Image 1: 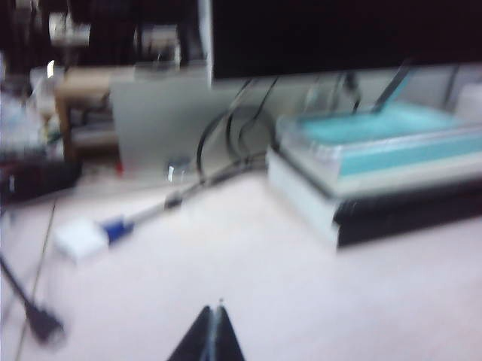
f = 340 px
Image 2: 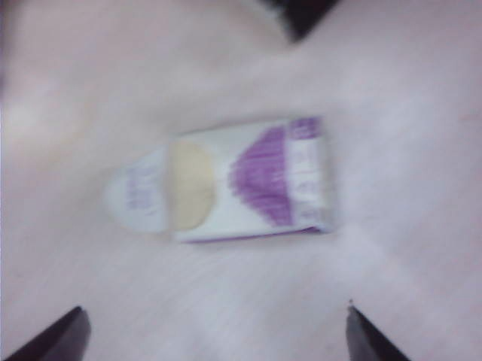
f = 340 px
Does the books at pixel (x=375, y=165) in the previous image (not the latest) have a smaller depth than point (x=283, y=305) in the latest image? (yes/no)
No
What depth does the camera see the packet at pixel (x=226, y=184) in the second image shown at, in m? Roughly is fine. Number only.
0.15
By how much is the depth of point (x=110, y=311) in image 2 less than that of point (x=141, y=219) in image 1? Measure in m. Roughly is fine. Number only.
0.26
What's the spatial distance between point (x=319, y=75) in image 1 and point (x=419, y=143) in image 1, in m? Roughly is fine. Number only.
0.16
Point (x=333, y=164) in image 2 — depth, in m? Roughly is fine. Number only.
0.16
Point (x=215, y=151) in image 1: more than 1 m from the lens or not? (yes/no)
No
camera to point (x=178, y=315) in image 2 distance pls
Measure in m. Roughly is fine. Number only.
0.19
